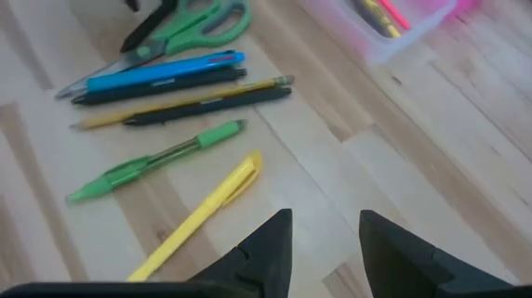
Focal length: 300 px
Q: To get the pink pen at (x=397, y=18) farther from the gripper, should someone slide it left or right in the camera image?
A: Right
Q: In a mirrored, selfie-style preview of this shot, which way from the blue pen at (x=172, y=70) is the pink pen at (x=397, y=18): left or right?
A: Left
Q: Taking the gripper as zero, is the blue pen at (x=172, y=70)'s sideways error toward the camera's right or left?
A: Left
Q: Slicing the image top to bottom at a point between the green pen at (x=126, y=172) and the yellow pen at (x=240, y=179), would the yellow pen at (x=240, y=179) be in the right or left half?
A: Right
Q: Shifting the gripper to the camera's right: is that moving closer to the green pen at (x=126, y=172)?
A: No
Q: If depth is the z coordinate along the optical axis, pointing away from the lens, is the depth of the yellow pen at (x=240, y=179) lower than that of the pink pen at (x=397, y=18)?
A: Yes
